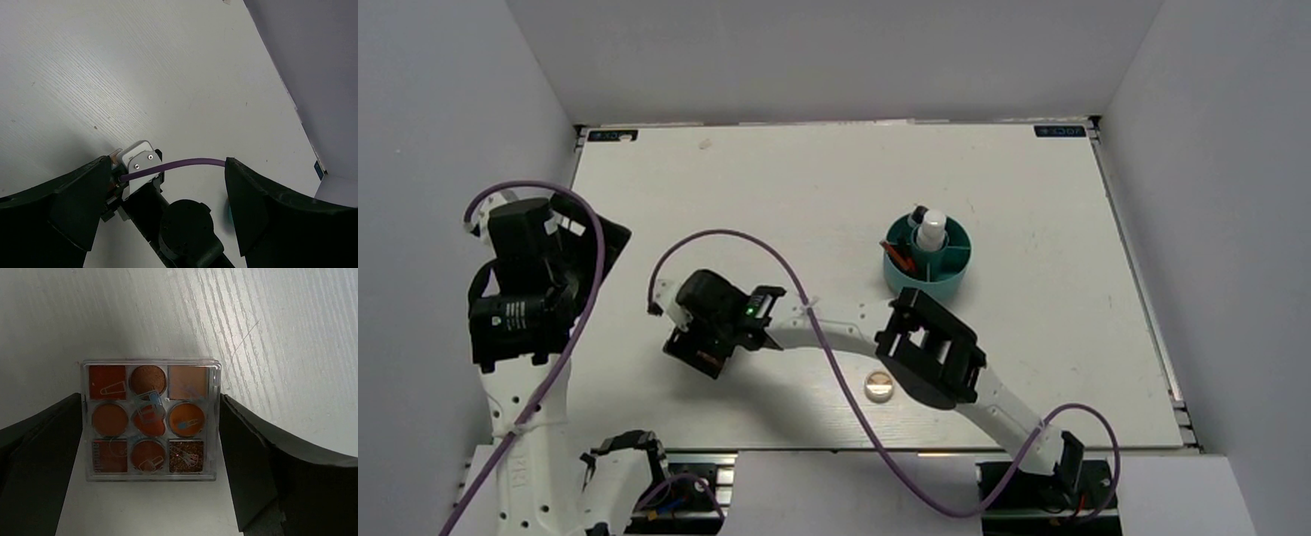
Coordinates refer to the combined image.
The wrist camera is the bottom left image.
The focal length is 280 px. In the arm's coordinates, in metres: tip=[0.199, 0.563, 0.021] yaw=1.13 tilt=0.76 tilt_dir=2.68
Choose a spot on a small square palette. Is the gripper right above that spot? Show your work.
Small square palette: at (150, 420)
Spot straight below the gripper: (151, 401)
Offset right in the picture ≈ 0.000 m
Offset up in the picture ≈ -0.007 m
Picture right, in the arm's axes = (cos(yaw), sin(yaw)) = (cos(1.13), sin(1.13)) = (0.427, 0.904)
Picture up, in the arm's axes = (-sin(yaw), cos(yaw)) = (-0.904, 0.427)
Move = offset right × picture right + offset up × picture up = 0.000 × (0.427, 0.904) + (-0.007) × (-0.904, 0.427) = (0.006, -0.003) m
New position = tip + move = (0.199, 0.563) + (0.006, -0.003) = (0.205, 0.560) m
Distance to move = √(0.006² + (-0.003)²) = 0.007 m
Lined up (within 0.02 m)? 0.007 < 0.02, so yes
